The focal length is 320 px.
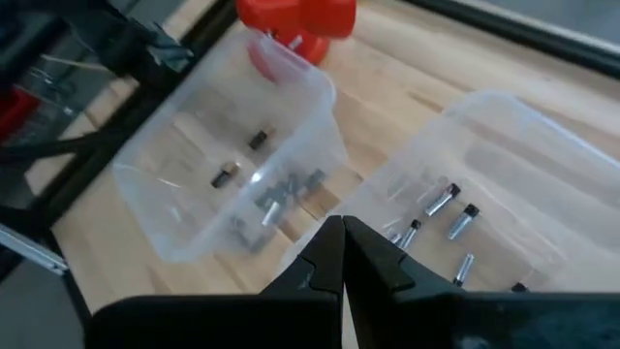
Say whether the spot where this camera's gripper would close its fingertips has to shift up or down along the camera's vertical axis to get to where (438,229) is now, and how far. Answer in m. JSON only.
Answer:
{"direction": "down", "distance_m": 0.047}

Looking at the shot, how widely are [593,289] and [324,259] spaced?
38.4 centimetres

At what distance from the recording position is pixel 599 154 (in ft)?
1.162

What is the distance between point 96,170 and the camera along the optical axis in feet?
2.027

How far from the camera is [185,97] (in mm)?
612

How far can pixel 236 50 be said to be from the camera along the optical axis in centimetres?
61.0

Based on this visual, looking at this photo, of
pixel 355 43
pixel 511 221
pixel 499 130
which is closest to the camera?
pixel 511 221

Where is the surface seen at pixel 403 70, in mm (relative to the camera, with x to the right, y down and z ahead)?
(132, -159, 474)

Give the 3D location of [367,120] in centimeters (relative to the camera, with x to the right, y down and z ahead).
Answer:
(7.6, -8.2, 46.6)

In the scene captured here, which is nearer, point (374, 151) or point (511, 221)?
point (511, 221)

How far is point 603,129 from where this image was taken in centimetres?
36.1

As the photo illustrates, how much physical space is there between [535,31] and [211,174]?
1.694 ft

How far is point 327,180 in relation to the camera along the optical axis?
45.4cm

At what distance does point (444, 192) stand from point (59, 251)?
68.3 centimetres

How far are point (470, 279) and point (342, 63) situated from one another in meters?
0.367

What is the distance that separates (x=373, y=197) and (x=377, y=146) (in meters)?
0.074

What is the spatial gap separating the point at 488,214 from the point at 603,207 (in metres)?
0.111

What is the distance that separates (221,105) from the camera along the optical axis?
574 millimetres

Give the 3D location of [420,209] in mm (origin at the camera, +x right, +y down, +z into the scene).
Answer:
(133, 43, 399)

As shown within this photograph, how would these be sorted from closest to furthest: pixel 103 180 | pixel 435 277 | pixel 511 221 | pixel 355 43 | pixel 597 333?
pixel 597 333
pixel 435 277
pixel 511 221
pixel 355 43
pixel 103 180

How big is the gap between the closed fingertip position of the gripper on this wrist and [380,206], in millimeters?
317

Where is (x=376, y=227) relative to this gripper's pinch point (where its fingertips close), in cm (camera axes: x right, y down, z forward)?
(6.8, 4.8, 30.1)

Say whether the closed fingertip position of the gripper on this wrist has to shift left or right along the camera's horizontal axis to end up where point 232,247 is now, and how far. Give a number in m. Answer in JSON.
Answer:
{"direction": "left", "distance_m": 0.136}

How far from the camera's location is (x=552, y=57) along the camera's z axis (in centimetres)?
40.7

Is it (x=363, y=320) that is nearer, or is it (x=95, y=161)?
(x=363, y=320)

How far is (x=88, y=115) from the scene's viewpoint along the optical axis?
2.284ft
